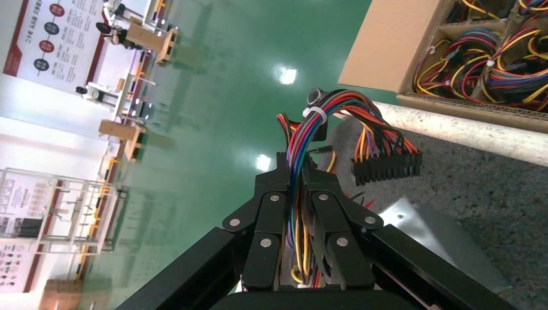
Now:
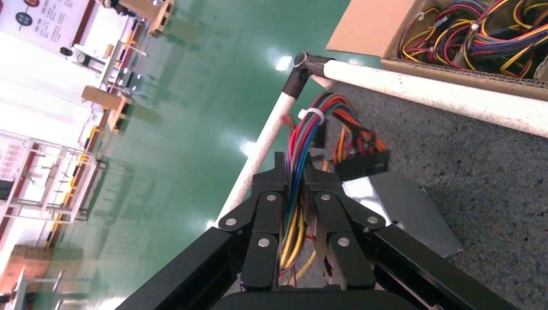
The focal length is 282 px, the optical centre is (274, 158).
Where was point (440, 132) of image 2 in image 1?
[466, 163]
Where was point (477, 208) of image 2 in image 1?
[517, 242]
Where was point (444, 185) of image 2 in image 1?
[478, 218]
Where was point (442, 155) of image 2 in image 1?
[472, 186]
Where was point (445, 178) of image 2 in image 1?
[478, 210]
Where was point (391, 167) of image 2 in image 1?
[419, 199]
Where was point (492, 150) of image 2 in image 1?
[524, 181]
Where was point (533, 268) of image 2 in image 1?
out of view
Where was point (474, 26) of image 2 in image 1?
[489, 63]
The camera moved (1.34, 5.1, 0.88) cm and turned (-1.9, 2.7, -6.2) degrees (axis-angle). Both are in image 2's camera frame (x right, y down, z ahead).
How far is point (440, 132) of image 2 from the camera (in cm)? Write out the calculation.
Match in image 1: (466, 163)
Lens distortion: small
Without the rotation = (466, 163) rotated by (1.9, -2.7, 6.2) degrees = (446, 173)
Parallax in y = 173 - 132 = 41 px
Pixels from centre = 173 - 158 = 15 px
Depth = (focal length · move down - pixels from centre · move ahead) / parallax = (282 · 5.1 - 15 · 0.88) / 41 = (1438.2 - 13.2) / 41 = 1425 / 41 = 34.8 cm
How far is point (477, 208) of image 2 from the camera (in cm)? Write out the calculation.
Match in image 1: (517, 242)
Lens distortion: small
Without the rotation = (517, 242) rotated by (1.9, -2.7, 6.2) degrees = (483, 253)
Parallax in y = 253 - 208 = 45 px
Pixels from centre = 253 - 158 = 95 px
Depth = (focal length · move down - pixels from centre · move ahead) / parallax = (282 · 5.1 - 95 · 0.88) / 45 = (1438.2 - 83.6) / 45 = 1354.6 / 45 = 30.1 cm
